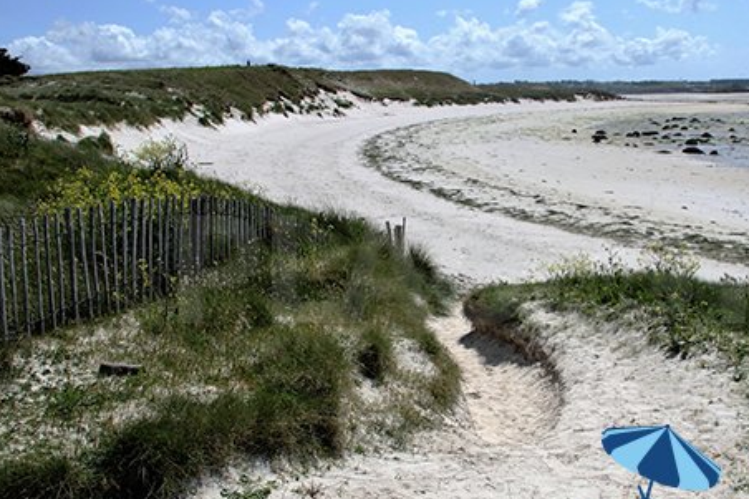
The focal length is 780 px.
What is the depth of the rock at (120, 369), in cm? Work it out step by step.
Endpoints: (98, 369), (142, 369)
Actual span ≈ 40.7 cm
Span in the image = 142 - 98 = 44 px
Depth = focal length · actual span / span in the image = 780 · 40.7 / 44 = 721.5 cm
